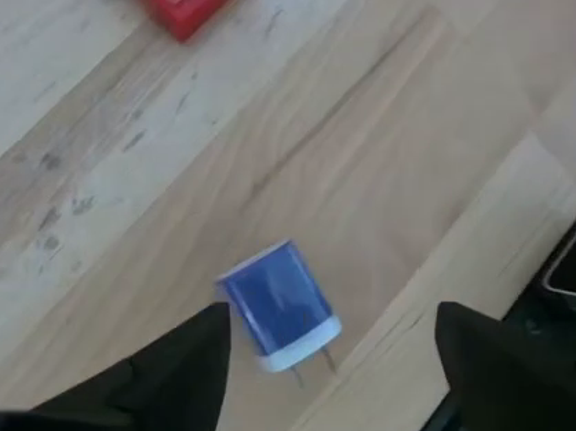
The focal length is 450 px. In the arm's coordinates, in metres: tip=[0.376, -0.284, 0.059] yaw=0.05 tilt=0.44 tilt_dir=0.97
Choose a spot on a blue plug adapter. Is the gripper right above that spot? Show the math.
Blue plug adapter: pixel (279, 306)
Where the gripper would land: (298, 301)
Offset right in the image ≈ -0.006 m
Offset up in the image ≈ -0.002 m
Image right, in the arm's axes = (cos(yaw), sin(yaw)) = (cos(0.05), sin(0.05)) = (0.999, 0.050)
Image up, in the arm's axes = (-sin(yaw), cos(yaw)) = (-0.050, 0.999)
Move = offset right × image right + offset up × image up = -0.006 × (0.999, 0.050) + (-0.002) × (-0.050, 0.999) = (-0.006, -0.002) m
Target = tip + move = (0.376, -0.284) + (-0.006, -0.002) = (0.370, -0.286) m
Length of the move = √((-0.006)² + (-0.002)²) = 0.006 m
Lined up (within 0.02 m)? 0.006 < 0.02, so yes
